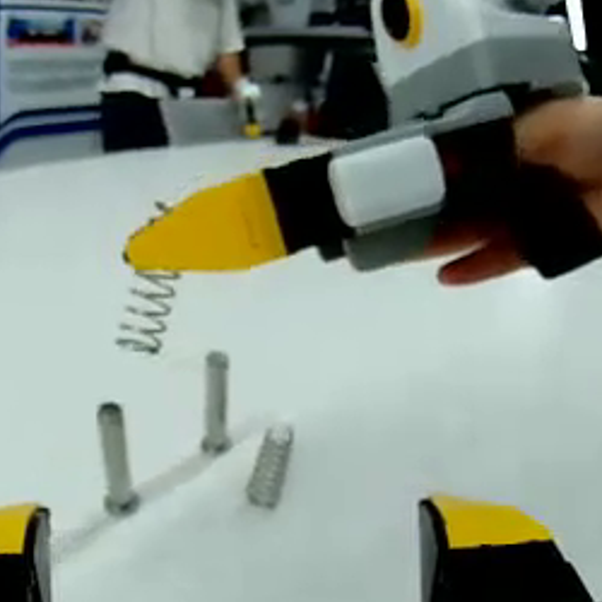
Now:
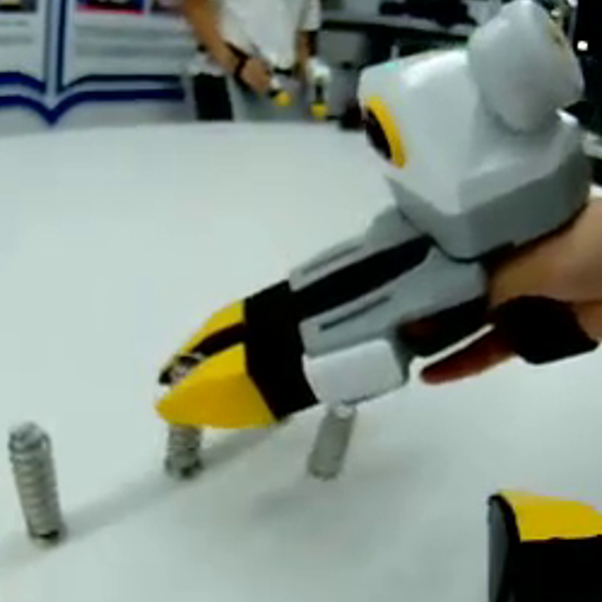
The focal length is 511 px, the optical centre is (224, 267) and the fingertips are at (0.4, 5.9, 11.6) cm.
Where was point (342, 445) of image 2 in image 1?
[280, 471]
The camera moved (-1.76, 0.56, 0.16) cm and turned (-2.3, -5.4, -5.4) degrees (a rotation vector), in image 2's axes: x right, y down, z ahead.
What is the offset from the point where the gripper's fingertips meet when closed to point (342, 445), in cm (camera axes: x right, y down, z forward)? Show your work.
Same point in image 1: (280, 471)
Lens distortion: too large to triangulate
Depth by eye ≈ 23.7 cm
Right of the camera ≈ 5.8 cm
Down from the camera ≈ 8.8 cm
Offset = (right, down, depth) − fingertips = (5.8, 8.8, 23.7) − (0.4, 5.9, 11.6) = (5.4, 2.9, 12.1) cm
Between the fingers? no
